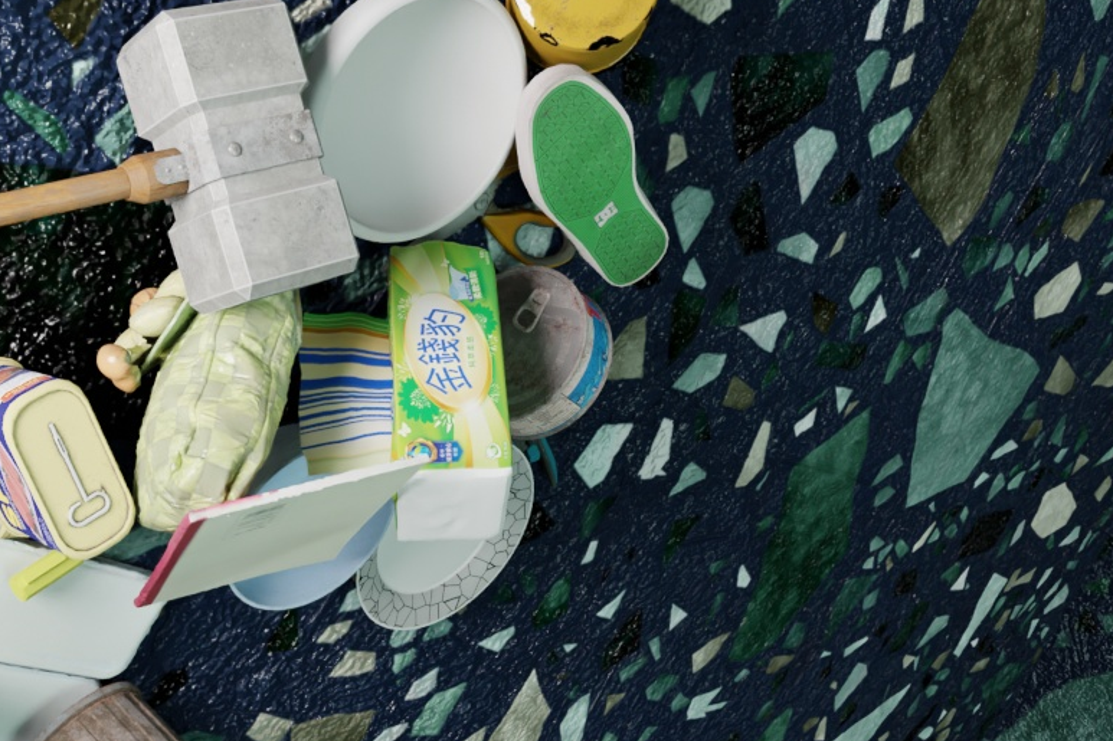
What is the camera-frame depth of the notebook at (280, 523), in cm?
84.8
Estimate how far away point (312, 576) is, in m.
0.957
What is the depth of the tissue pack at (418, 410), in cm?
93.1
